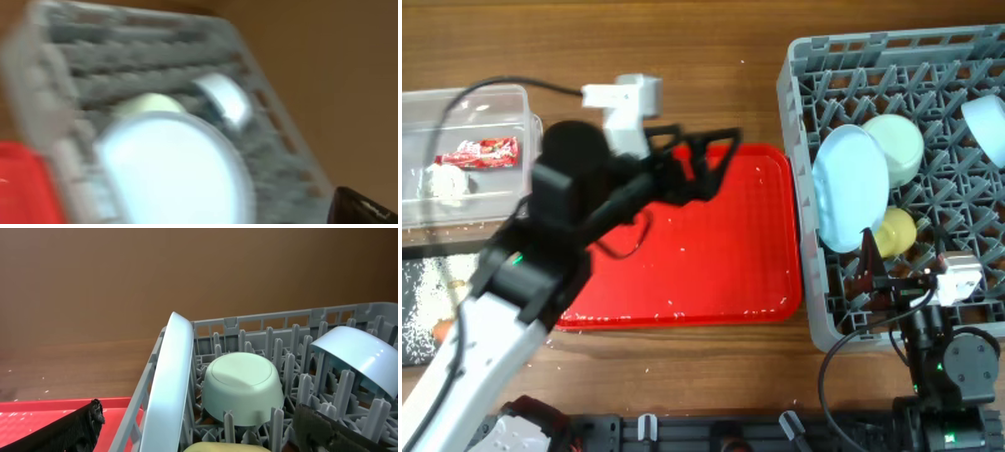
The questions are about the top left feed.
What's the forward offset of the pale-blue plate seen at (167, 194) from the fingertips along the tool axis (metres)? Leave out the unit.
0.248

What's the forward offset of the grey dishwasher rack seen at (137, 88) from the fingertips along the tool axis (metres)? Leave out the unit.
0.379

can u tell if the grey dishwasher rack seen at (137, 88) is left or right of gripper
left

